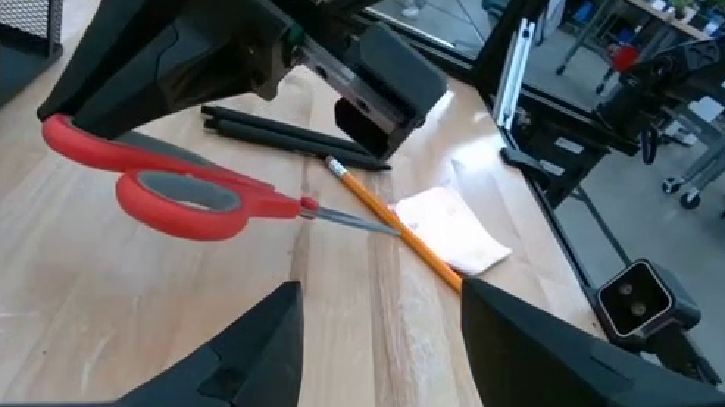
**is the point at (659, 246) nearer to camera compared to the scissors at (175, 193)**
No.

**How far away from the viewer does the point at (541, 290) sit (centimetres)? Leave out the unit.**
34.3

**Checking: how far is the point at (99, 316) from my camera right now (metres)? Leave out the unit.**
0.184

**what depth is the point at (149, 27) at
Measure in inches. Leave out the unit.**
5.9

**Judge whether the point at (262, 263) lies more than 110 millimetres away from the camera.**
Yes.

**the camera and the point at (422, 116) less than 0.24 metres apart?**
Yes.

